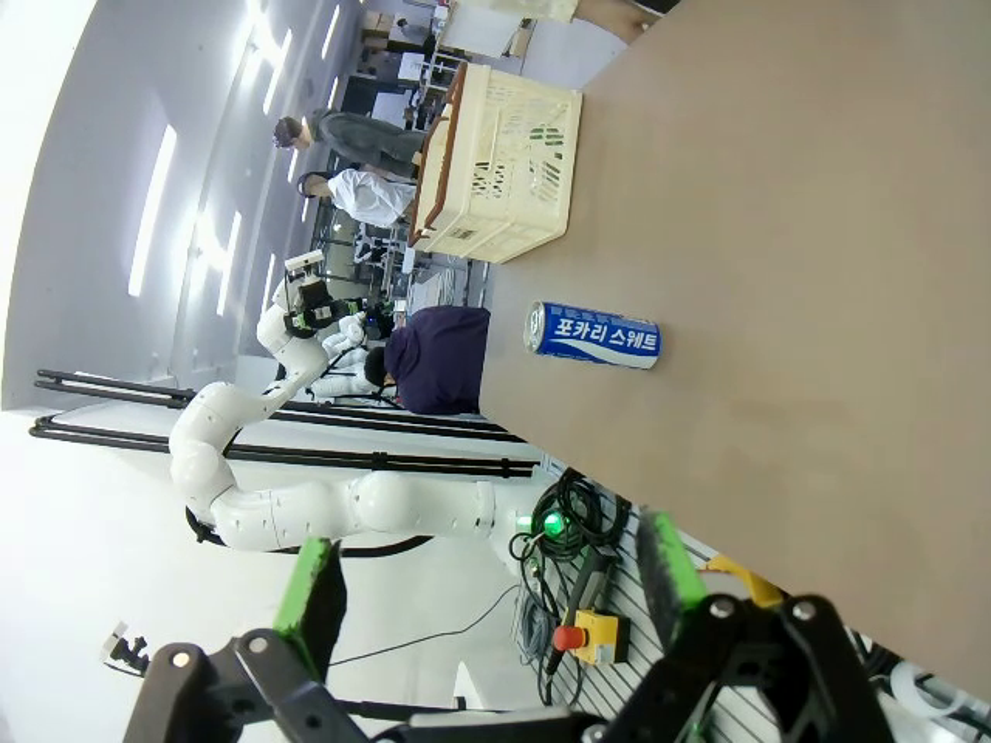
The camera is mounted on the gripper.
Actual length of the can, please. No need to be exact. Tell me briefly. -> Looks like 0.14 m.
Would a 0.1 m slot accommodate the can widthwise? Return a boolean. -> true
